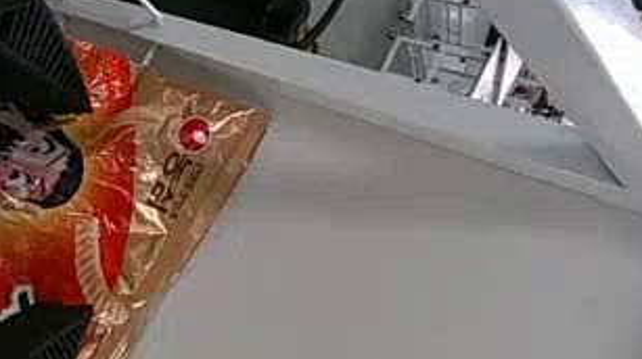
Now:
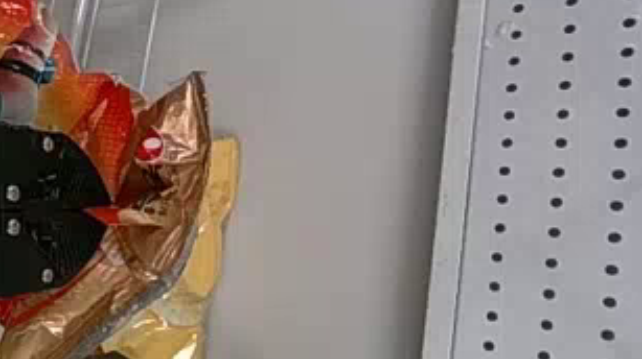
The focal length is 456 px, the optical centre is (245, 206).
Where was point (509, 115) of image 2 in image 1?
out of view
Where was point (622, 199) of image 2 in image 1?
out of view
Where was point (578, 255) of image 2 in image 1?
out of view
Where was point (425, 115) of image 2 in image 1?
out of view
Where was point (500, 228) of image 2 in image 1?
out of view
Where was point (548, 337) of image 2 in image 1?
out of view
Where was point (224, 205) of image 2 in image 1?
out of view
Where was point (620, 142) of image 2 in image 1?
out of view
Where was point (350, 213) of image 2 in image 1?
out of view
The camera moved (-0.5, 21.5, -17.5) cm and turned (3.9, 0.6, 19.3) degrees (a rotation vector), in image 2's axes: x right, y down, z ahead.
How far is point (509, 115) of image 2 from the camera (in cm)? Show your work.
Match in image 1: out of view, so can't triangulate
Estimated depth ≈ 25.6 cm
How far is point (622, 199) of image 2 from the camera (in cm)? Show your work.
Match in image 1: out of view, so can't triangulate
Estimated depth ≈ 22.6 cm
